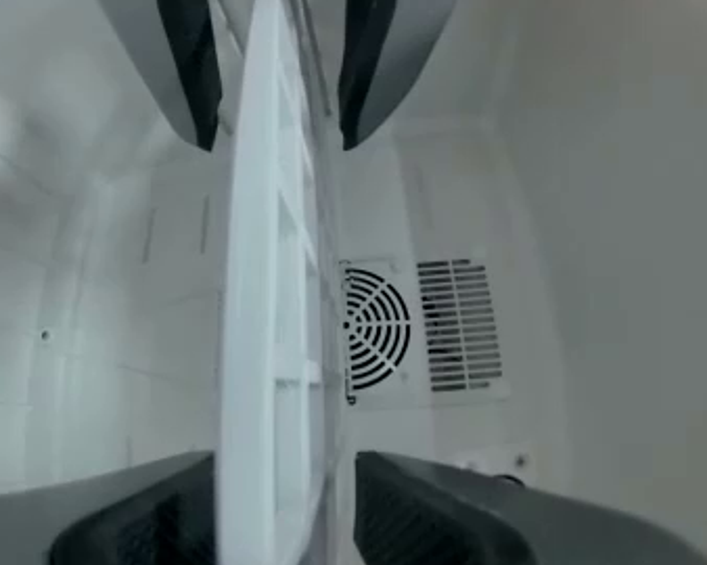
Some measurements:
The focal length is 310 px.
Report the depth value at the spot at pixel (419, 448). Approximately 7.2 inches
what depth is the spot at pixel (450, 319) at Approximately 8.2 inches
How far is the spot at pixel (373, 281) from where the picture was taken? Approximately 8.6 inches
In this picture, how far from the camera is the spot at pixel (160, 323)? Approximately 8.0 inches
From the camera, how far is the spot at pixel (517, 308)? Approximately 8.3 inches
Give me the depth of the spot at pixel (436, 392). Approximately 7.6 inches
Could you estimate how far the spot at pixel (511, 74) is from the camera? Approximately 8.1 inches
